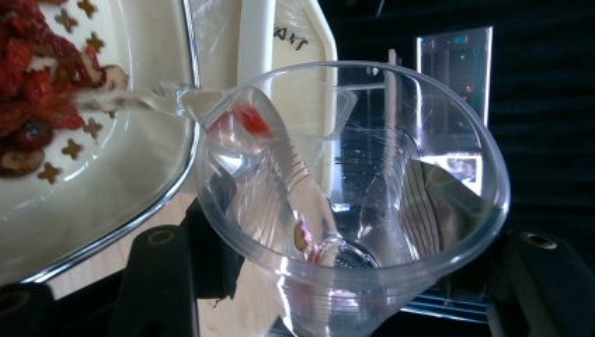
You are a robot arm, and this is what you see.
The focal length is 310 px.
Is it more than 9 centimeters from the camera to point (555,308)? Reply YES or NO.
NO
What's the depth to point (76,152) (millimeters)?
Roughly 110 millimeters from the viewpoint.
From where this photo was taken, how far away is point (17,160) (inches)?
The camera is 3.5 inches from point (17,160).
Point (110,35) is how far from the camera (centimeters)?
Looks like 11.9 centimeters.
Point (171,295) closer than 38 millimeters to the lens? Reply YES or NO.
NO
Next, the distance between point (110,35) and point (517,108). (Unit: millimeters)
That's roughly 2030 millimeters.
